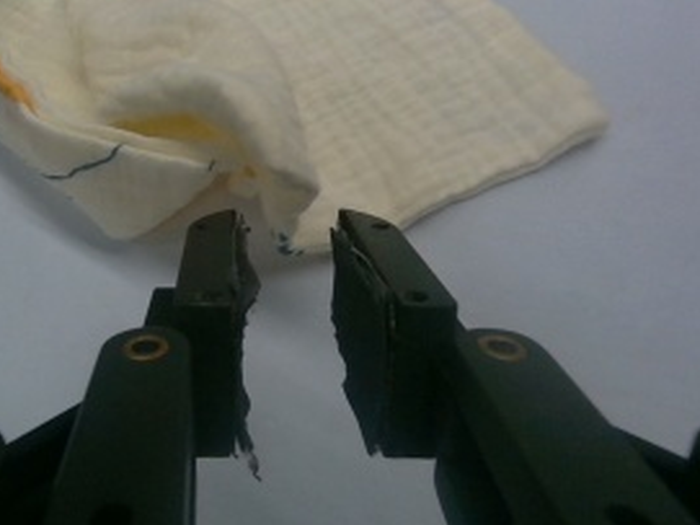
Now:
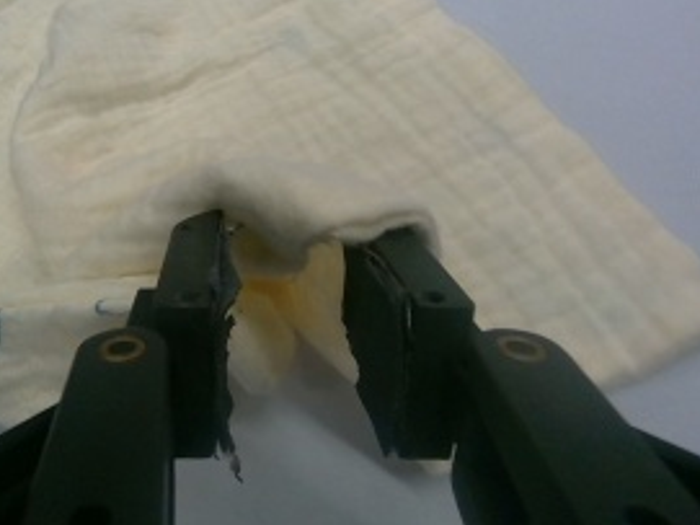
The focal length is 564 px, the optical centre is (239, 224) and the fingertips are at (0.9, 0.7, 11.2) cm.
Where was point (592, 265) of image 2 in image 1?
[510, 94]
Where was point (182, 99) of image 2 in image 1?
out of view
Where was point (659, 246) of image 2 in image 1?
[560, 78]
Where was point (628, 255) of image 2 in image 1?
[536, 86]
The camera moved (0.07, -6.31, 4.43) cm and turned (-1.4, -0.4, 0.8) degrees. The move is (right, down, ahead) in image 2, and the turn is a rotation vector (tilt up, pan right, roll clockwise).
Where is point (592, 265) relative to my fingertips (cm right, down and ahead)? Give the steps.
Same point in image 1: (510, 94)
Lens distortion: small
With the camera's turn undone = (510, 94) rotated by (1.4, 0.4, -0.8) degrees = (515, 75)
Shift in y = 75 - 265 = -190 px
Pixels from centre = 75 - 224 = -149 px
Depth = (focal length * move down - pixels from centre * move ahead) / shift = (564 * (-6.31) - (-149) * 4.43) / (-190) = (-3558.84 - (-660.07)) / (-190) = -2898.77 / (-190) = 15.3 cm
Right of the camera = (x - centre x) * depth / focal length = (592 - 239) * 15.3 / 564 = 9.6 cm
Down from the camera = (y - centre y) * depth / focal length = (265 - 224) * 15.3 / 564 = 1.1 cm
Offset = (right, down, depth) - fingertips = (9.6, 1.1, 15.3) - (0.9, 0.7, 11.2) = (8.7, 0.4, 4.1) cm
Between the fingers? no
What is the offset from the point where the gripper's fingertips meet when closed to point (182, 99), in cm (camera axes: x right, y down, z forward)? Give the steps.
Same point in image 1: out of view, so can't triangulate
Estimated depth: about 20.2 cm
Right of the camera = (x - centre x) * depth / focal length = (182 - 239) * 20.2 / 564 = -2.0 cm
Down from the camera = (y - centre y) * depth / focal length = (99 - 224) * 20.2 / 564 = -4.5 cm
Offset = (right, down, depth) - fingertips = (-2.0, -4.5, 20.2) - (0.9, 0.7, 11.2) = (-2.9, -5.2, 9.0) cm
Between the fingers? no
